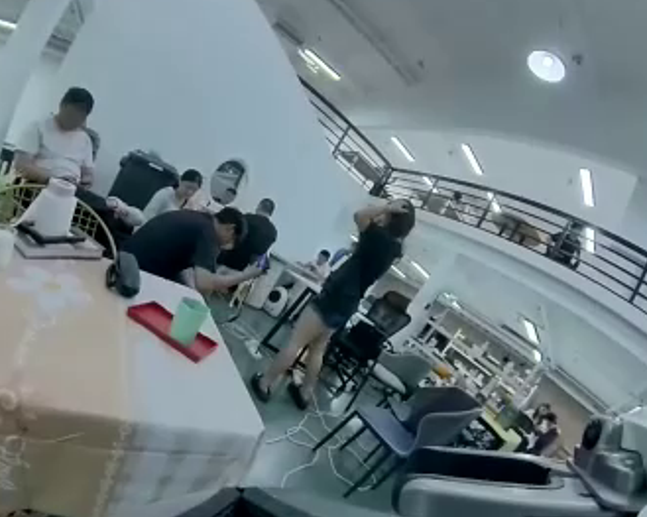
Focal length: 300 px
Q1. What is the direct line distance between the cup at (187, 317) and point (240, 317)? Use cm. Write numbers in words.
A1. two hundred sixty-seven centimetres

